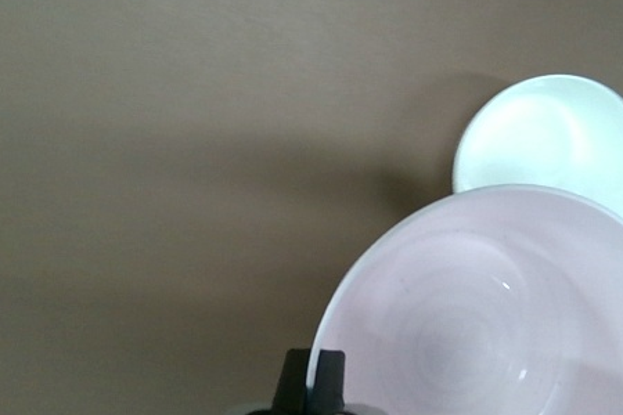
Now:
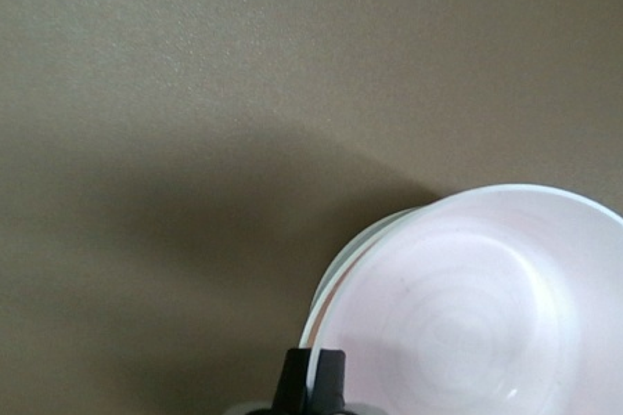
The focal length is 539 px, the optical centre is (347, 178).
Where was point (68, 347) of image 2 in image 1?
[335, 189]
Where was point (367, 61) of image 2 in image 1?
[465, 0]
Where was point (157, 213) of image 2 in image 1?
[367, 110]
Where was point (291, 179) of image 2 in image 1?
[435, 77]
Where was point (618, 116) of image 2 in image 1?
out of view
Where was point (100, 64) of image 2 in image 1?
[325, 36]
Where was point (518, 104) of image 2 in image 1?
[564, 4]
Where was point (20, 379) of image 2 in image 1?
[315, 209]
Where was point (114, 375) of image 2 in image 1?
[360, 201]
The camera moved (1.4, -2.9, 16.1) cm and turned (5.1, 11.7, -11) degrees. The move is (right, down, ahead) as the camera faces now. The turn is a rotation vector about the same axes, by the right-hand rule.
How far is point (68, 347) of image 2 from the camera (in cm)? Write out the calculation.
Match in image 1: (335, 189)
Lens distortion: small
Without the rotation = (335, 189) rotated by (-5.1, -11.7, 11) degrees = (216, 225)
Parallax in x = 216 - 68 = 148 px
Pixels from centre = 216 - 347 = -131 px
Depth = (focal length · move right - pixels from centre · move ahead) / parallax = (539 · 1.4 - (-131) · 16.1) / 148 = (754.6 - (-2109.1)) / 148 = 2863.7 / 148 = 19.3 cm
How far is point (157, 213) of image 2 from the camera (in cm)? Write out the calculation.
Match in image 1: (367, 110)
Lens distortion: small
Without the rotation = (367, 110) rotated by (-5.1, -11.7, 11) degrees = (265, 152)
Parallax in x = 265 - 157 = 108 px
Pixels from centre = 265 - 347 = -82 px
Depth = (focal length · move right - pixels from centre · move ahead) / parallax = (539 · 1.4 - (-82) · 16.1) / 108 = (754.6 - (-1320.2)) / 108 = 2074.8 / 108 = 19.2 cm
